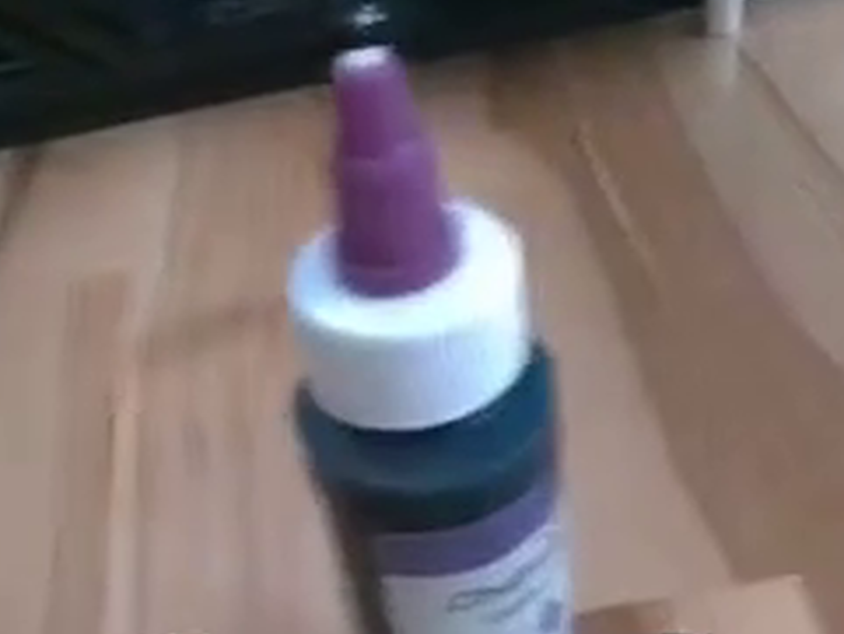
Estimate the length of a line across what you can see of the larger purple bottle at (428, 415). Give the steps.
Actual size ~ 3.2 cm
Edge pixels: (300, 427), (555, 404)
Size in pixels = sqrt((555 - 300)**2 + (427 - 404)**2) = 256 px
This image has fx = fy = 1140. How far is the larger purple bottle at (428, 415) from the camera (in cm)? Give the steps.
Distance = focal length * actual size / size in pixels = 1140 * 3.2 / 256 = 14.2 cm
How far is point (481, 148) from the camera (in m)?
0.318
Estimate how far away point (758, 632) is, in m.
0.198
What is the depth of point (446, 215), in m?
0.128
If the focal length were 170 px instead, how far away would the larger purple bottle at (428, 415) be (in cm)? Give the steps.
Distance = focal length * actual size / size in pixels = 170 * 3.2 / 256 = 2.1 cm
